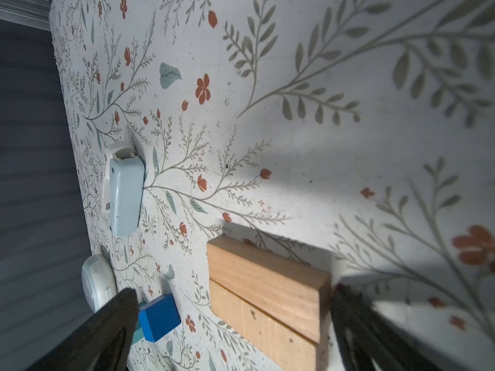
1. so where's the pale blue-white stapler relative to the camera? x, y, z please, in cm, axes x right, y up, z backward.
(-10.7, 1.3, -20.2)
